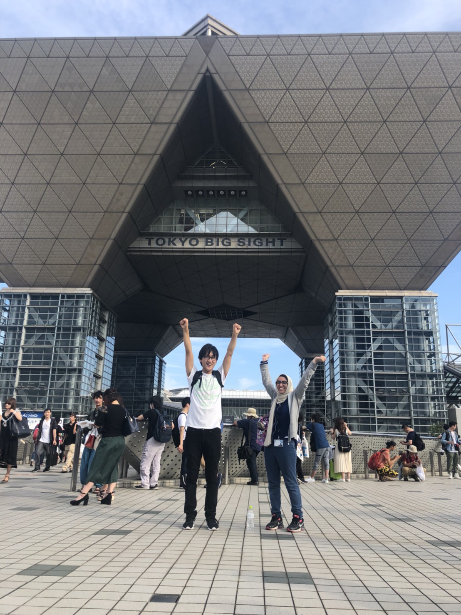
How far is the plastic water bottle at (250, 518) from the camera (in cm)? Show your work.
Opposite edges: (250, 505), (250, 530)
True size ≈ 31.4 cm
Apparent size = 530 - 505 = 25 px
Focal length ≈ 470 px
Depth = focal length × true size / apparent size = 470 × 31.4 / 25 = 590.3 cm
